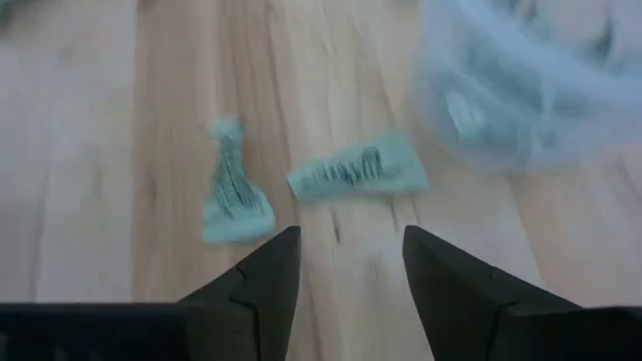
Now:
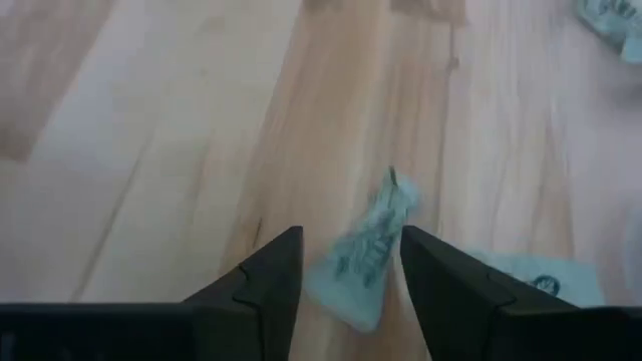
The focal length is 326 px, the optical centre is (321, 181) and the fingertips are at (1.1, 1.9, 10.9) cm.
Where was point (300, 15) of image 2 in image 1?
[138, 17]
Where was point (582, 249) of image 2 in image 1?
[397, 114]
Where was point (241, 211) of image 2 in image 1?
[136, 188]
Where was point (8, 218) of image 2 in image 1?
out of view
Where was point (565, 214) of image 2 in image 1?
[380, 88]
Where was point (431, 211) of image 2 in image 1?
[280, 139]
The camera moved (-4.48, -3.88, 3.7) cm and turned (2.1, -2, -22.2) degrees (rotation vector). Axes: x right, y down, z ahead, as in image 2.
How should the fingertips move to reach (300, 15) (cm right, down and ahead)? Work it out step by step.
In image 1: (138, 17)
Lens distortion: small
Corrected for the turn = (138, 17) rotated by (-2.1, 2, 22.2) degrees = (226, -19)
Shift in x = 226 - 300 = -74 px
Pixels from centre = 226 - 321 = -95 px
Depth = (focal length × move right - pixels from centre × move ahead) / shift = (326 × (-4.48) - (-95) × 3.7) / (-74) = (-1460.48 - (-351.5)) / (-74) = -1108.98 / (-74) = 15.0 cm
Right of the camera = (x - centre x) × depth / focal length = (300 - 321) × 15.0 / 326 = -1.0 cm
Down from the camera = (y - centre y) × depth / focal length = (15 - 181) × 15.0 / 326 = -7.6 cm
From the fingertips = (right, down, depth) - fingertips = (-1.0, -7.6, 15.0) - (1.1, 1.9, 10.9) = (-2.1, -9.5, 4.1) cm
Would the fingertips close on that exact spot? no
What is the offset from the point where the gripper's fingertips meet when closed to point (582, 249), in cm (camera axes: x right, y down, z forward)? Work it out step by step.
In image 1: (397, 114)
Lens distortion: small
Corrected for the turn = (397, 114) rotated by (-2.1, 2, 22.2) degrees = (426, 161)
Shift in x = 426 - 582 = -156 px
Pixels from centre = 426 - 321 = 105 px
Depth = (focal length × move right - pixels from centre × move ahead) / shift = (326 × (-4.48) - 105 × 3.7) / (-156) = (-1460.48 - 388.5) / (-156) = -1848.98 / (-156) = 11.9 cm
Right of the camera = (x - centre x) × depth / focal length = (582 - 321) × 11.9 / 326 = 9.5 cm
Down from the camera = (y - centre y) × depth / focal length = (249 - 181) × 11.9 / 326 = 2.5 cm
From the fingertips = (right, down, depth) - fingertips = (9.5, 2.5, 11.9) - (1.1, 1.9, 10.9) = (8.4, 0.6, 1.0) cm
Would the fingertips close on that exact spot? no
